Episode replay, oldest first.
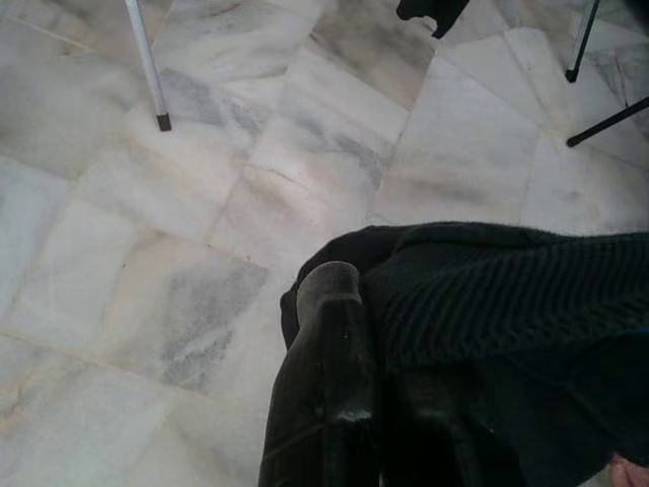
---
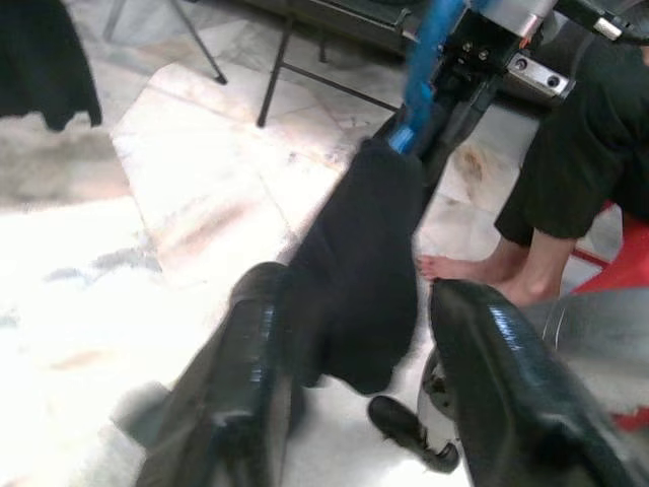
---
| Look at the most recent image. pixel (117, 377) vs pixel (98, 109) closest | Pixel (117, 377) |
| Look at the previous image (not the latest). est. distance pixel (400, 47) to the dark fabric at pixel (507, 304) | 108 cm |
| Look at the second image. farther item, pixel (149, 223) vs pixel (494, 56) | Pixel (149, 223) |
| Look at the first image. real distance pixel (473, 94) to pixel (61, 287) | 97 cm |
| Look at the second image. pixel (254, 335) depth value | 7 cm |
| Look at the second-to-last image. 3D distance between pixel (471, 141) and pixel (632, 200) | 42 cm |
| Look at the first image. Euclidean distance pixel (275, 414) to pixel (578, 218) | 105 cm |
